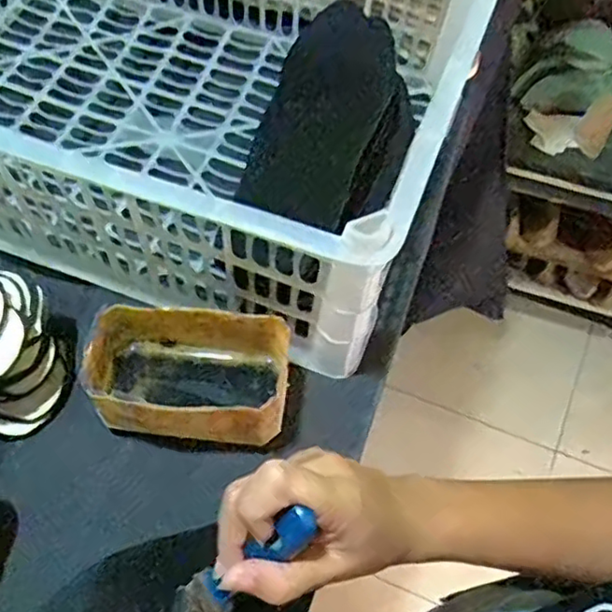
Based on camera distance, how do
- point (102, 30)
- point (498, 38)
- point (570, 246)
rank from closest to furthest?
point (102, 30), point (498, 38), point (570, 246)

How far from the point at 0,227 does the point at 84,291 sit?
0.08 m

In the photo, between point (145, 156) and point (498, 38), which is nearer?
point (145, 156)

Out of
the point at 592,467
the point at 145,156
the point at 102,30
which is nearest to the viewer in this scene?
the point at 145,156

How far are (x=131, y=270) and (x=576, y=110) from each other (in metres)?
0.74

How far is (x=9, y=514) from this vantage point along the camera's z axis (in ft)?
1.24

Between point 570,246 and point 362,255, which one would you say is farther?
point 570,246

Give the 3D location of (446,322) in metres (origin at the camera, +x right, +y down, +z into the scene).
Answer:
(0.315, 0.054, 1.520)

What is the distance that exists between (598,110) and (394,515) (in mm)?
834

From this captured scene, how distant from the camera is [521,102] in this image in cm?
96.0

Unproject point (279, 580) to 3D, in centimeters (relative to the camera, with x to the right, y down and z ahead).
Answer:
(-1.2, 11.5, 24.9)

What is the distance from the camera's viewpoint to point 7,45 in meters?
0.59

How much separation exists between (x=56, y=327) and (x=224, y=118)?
0.794 ft

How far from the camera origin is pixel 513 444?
138.5 cm

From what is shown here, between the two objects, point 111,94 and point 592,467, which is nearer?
point 111,94

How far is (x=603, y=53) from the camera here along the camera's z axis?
969 mm

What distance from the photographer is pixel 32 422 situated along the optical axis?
1.353ft

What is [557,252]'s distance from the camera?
46.33 inches

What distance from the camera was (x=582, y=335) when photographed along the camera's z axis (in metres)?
1.58

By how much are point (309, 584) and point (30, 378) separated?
9.77 inches

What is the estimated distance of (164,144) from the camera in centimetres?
54.5

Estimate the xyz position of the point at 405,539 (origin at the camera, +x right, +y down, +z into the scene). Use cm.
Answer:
(4.6, 11.5, 29.8)

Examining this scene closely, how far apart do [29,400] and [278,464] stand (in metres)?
0.24
